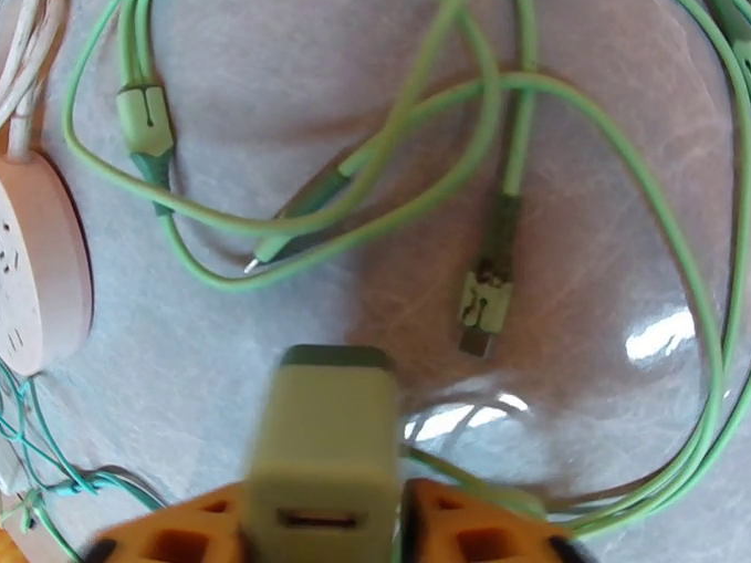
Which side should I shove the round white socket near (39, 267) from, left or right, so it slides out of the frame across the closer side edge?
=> right
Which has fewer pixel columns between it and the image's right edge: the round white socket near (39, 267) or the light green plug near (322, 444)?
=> the light green plug
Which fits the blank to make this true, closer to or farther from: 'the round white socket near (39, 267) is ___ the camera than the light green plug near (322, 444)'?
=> farther from
